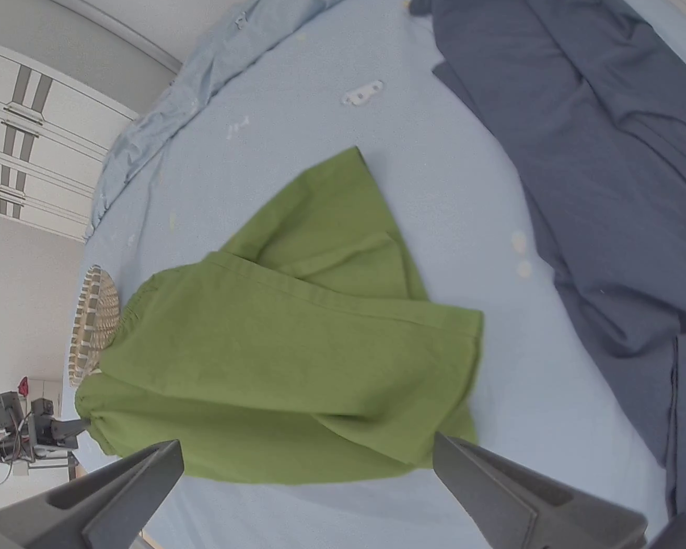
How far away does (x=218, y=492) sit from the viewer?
0.211 meters

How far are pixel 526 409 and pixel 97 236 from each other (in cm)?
131.6

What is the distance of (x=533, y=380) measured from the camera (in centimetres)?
14.0

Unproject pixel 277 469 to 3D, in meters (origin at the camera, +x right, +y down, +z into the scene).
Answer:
(-0.045, 0.145, 0.166)

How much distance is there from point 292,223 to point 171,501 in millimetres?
389

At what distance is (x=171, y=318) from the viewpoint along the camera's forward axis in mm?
249

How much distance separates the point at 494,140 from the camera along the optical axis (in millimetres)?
198

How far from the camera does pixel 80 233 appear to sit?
159.6cm

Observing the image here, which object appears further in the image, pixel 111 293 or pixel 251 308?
pixel 111 293

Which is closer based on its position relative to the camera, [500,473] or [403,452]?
[500,473]

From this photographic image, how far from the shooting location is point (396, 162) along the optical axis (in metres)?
0.235

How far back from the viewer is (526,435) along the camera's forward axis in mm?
130

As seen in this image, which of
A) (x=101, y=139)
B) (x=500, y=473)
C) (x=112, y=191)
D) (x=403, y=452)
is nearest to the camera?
(x=500, y=473)

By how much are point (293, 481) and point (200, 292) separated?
198mm

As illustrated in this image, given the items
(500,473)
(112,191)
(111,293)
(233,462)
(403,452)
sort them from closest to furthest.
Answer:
(500,473)
(403,452)
(233,462)
(111,293)
(112,191)

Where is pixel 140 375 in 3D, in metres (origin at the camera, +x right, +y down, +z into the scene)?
(-0.226, 0.109, 0.237)

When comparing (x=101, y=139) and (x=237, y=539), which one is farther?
(x=101, y=139)

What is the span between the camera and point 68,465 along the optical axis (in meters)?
1.594

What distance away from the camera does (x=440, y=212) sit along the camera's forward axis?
7.96 inches

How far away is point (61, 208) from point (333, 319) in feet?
7.642

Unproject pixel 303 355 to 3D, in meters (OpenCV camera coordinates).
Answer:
(-0.029, 0.061, 0.195)

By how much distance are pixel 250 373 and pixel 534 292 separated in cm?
21.5

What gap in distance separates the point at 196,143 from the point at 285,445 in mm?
571
